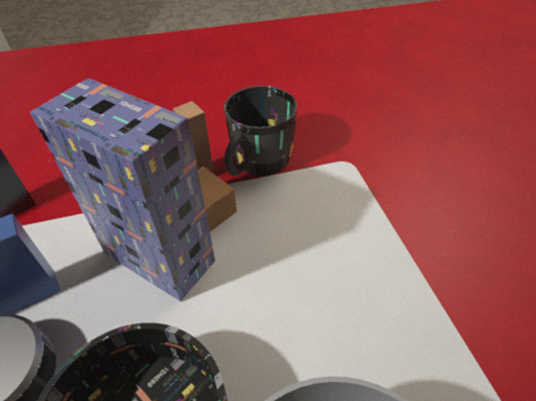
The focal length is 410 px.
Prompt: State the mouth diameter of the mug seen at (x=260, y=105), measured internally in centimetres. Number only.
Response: 7.9

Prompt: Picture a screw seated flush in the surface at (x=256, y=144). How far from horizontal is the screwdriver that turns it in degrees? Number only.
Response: 3

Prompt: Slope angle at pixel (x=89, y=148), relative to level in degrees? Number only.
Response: 90

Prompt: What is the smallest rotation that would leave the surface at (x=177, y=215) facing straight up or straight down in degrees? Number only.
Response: 90

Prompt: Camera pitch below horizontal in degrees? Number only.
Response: 48

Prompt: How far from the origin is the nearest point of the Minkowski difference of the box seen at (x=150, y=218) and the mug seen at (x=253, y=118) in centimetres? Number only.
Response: 8.4

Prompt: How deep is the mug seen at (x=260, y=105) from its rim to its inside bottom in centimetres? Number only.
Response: 7.4

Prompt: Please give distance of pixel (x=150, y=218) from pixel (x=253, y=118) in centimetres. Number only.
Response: 26.2

